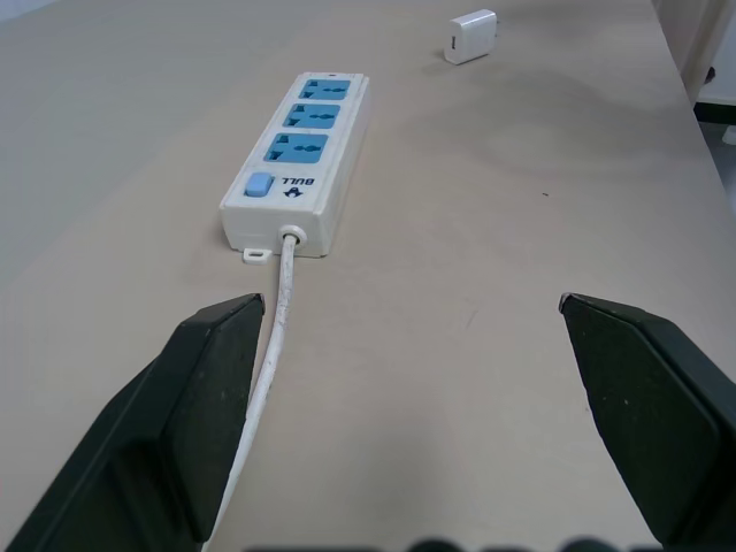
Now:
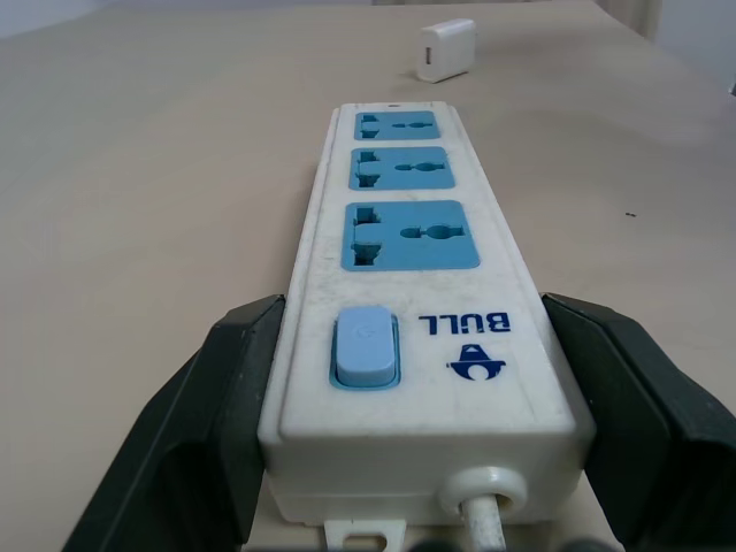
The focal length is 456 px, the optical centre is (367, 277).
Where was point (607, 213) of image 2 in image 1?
[534, 171]
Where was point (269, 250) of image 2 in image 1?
hidden
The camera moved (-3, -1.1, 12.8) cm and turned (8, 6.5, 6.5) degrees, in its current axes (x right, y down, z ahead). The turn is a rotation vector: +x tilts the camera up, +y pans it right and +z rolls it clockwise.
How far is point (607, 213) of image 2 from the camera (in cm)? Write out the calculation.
Same point in image 1: (534, 171)
Lens distortion: small
Corrected for the turn = (534, 171) rotated by (-8, -6.5, -6.5) degrees = (466, 224)
Parallax in x = 466 - 607 = -141 px
Pixels from centre = 466 - 367 = 99 px
Depth = (focal length · move right - pixels from centre · move ahead) / parallax = (456 · (-3) - 99 · 12.8) / (-141) = (-1368 - 1267.2) / (-141) = -2635.2 / (-141) = 18.7 cm
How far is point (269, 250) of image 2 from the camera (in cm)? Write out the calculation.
Same point in image 1: hidden, so can't triangulate
Depth ≈ 17.7 cm
